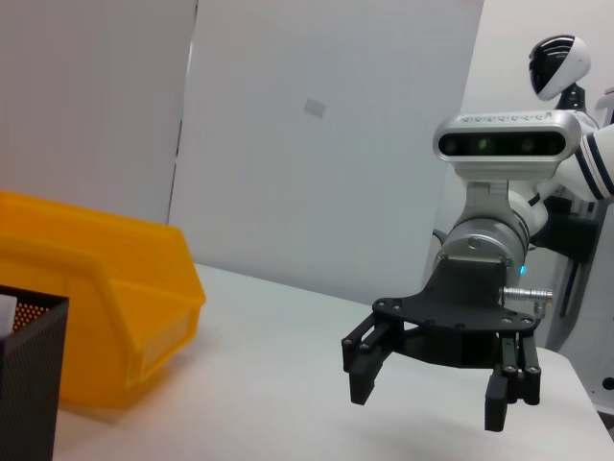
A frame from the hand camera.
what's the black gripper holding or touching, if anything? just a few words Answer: nothing
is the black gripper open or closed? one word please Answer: open
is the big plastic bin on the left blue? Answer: no, it's yellow
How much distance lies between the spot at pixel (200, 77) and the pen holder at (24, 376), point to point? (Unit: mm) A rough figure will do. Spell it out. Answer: Six hundred forty-seven millimetres
